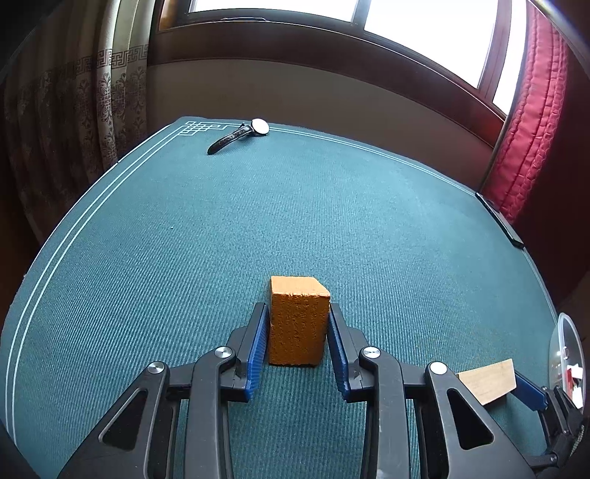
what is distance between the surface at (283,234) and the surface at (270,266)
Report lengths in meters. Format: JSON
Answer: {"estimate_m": 0.03}
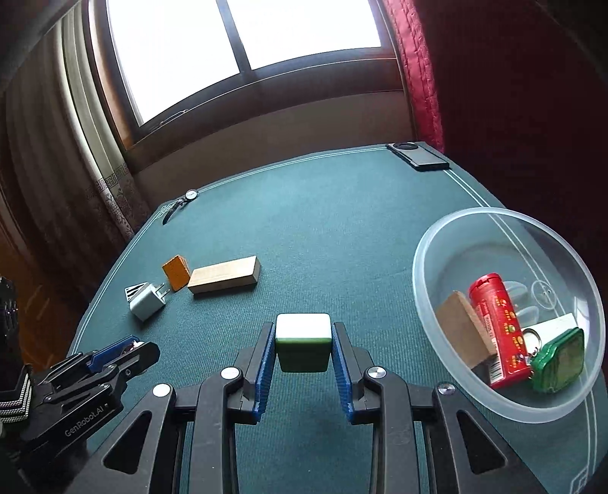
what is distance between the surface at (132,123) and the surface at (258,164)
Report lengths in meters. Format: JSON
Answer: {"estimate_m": 0.62}
